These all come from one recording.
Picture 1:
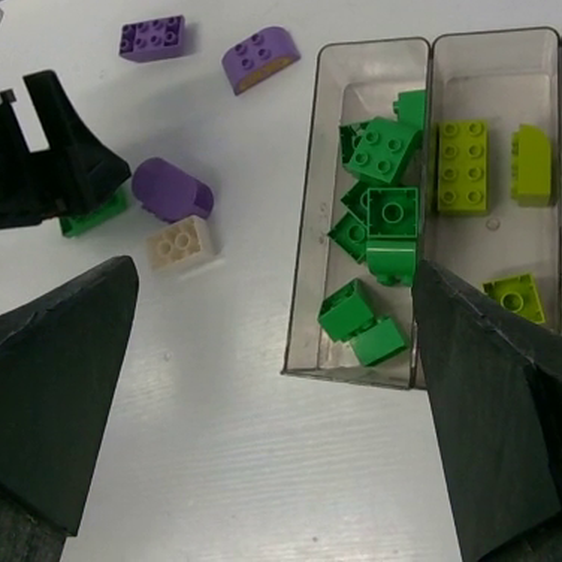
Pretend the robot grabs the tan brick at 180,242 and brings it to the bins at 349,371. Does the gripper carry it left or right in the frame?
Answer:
right
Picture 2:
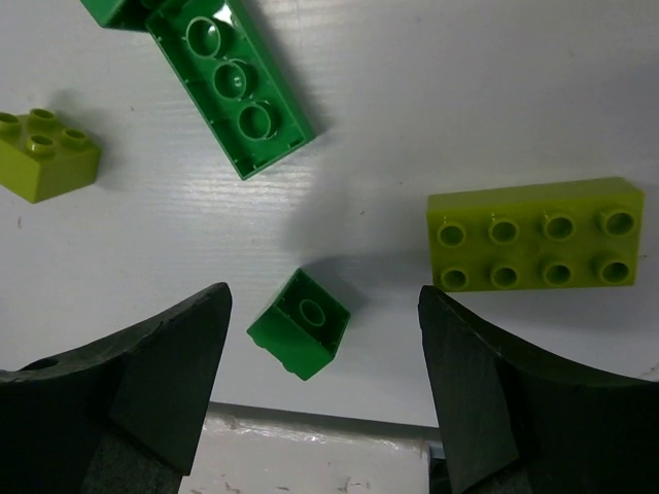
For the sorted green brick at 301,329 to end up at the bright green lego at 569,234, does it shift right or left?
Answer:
right
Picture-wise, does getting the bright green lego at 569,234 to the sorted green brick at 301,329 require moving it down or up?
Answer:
down
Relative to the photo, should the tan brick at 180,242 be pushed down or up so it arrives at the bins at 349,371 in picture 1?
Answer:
down
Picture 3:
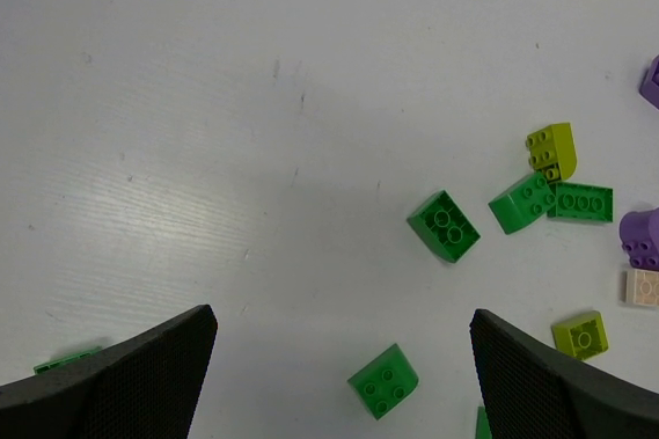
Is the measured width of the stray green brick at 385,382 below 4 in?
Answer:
yes
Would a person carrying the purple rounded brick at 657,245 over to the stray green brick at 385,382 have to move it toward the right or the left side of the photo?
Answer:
left
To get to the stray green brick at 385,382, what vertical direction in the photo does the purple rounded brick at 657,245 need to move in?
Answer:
down
